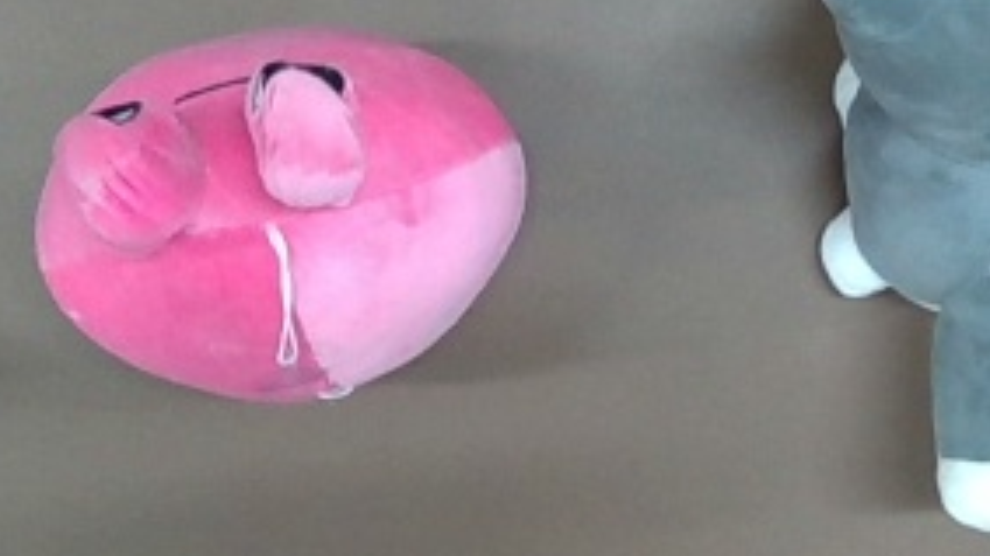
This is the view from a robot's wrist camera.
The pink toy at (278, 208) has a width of 7.0 in.
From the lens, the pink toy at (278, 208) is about 18.2 in away.
